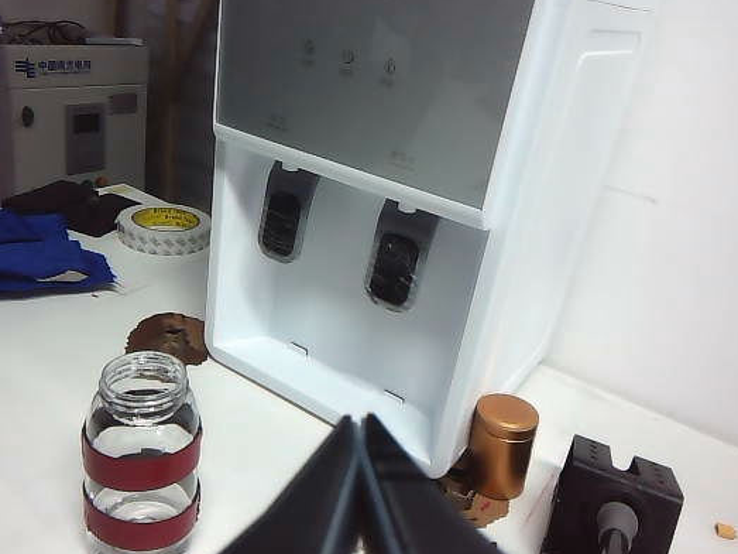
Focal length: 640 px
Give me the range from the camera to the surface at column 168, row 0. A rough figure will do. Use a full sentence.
Relative to the camera, the surface at column 168, row 0 sits at a depth of 195 cm.

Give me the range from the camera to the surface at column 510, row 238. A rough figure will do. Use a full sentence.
Relative to the camera, the surface at column 510, row 238 sits at a depth of 41 cm.

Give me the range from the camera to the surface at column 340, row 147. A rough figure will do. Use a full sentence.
Relative to the camera, the surface at column 340, row 147 sits at a depth of 42 cm.

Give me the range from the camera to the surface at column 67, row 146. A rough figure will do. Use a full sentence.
Relative to the camera, the surface at column 67, row 146 sits at a depth of 176 cm.

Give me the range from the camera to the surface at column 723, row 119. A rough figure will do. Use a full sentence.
Relative to the camera, the surface at column 723, row 119 sits at a depth of 54 cm.

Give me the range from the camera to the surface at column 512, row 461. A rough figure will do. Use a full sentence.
Relative to the camera, the surface at column 512, row 461 sits at a depth of 47 cm.

